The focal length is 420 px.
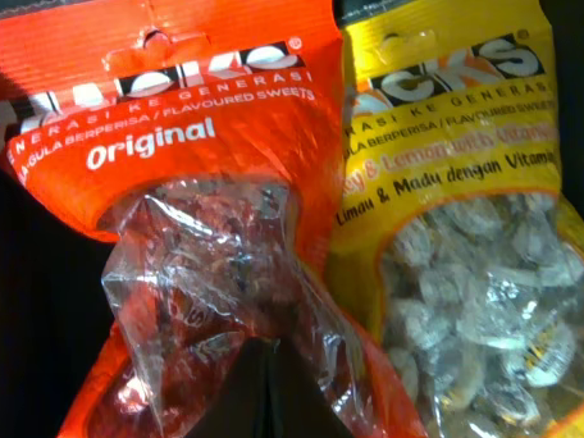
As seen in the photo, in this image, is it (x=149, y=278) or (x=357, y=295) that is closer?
(x=149, y=278)

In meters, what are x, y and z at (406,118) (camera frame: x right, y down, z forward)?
(0.035, -0.031, 0.129)

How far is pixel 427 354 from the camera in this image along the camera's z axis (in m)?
0.13

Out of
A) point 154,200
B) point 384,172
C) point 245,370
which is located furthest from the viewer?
point 384,172

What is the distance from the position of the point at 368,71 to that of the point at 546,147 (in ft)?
0.20

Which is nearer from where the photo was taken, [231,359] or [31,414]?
[231,359]

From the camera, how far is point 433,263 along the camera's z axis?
4.91 inches

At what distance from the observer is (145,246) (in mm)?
96

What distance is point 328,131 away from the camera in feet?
0.38

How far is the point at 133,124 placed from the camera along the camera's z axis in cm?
10.2

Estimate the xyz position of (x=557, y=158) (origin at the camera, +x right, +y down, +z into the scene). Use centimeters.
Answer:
(8.3, -1.9, 13.4)

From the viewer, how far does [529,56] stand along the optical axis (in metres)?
0.14

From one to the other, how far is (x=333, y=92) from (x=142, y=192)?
0.201ft

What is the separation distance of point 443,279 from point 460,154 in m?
0.04

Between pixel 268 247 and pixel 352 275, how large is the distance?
4.2cm

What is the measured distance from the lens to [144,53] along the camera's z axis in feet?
0.36

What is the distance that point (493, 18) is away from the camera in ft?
0.47

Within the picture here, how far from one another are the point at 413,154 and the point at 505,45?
0.06 m

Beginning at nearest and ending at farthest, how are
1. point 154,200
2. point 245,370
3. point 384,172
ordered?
point 245,370 → point 154,200 → point 384,172

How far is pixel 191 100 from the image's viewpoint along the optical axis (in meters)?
0.11

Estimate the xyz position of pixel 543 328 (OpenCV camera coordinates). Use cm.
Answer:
(7.6, 3.3, 13.0)

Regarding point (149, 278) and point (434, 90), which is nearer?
point (149, 278)

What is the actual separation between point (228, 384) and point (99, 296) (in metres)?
0.09
